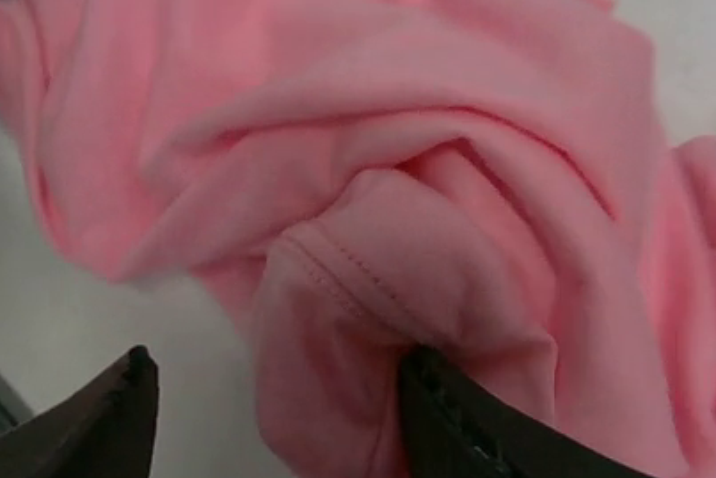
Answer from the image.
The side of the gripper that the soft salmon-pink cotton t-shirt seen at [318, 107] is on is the right.
